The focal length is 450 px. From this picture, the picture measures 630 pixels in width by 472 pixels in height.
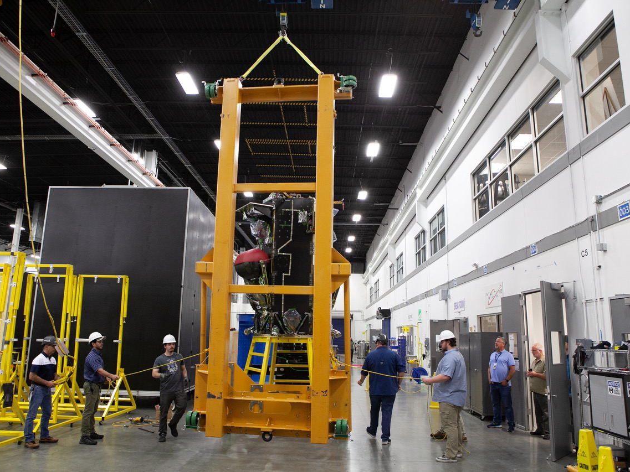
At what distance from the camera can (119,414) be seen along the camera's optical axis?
29.0ft

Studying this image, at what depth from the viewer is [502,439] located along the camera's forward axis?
24.8 feet

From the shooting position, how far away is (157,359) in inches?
278

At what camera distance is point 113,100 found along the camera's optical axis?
13739 millimetres

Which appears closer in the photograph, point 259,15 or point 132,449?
point 132,449

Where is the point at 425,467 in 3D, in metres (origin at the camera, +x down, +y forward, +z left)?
(3.01, 5.83, -1.43)

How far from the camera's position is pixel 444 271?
14.2 meters

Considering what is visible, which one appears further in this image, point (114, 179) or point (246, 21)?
point (114, 179)

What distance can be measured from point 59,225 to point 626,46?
10.9m

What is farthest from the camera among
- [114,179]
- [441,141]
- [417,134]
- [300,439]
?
[114,179]

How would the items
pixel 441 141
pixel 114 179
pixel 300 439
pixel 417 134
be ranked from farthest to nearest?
pixel 114 179 > pixel 417 134 > pixel 441 141 > pixel 300 439

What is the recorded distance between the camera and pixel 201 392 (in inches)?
179

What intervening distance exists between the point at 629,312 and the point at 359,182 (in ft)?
55.0

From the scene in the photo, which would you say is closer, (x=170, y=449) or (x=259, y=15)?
(x=170, y=449)

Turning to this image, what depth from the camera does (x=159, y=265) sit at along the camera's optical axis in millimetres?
9832

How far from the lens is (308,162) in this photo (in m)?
18.8

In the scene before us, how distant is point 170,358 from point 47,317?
4.19m

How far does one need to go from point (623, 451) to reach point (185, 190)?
886 cm

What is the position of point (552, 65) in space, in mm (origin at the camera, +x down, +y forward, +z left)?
(-2683, 7078, -3716)

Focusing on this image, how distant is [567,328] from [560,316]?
1.67 ft

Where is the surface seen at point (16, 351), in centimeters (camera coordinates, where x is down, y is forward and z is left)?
(245, 952, 635)

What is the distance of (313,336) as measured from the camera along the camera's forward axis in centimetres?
427

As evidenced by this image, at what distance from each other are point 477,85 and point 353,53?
338 cm
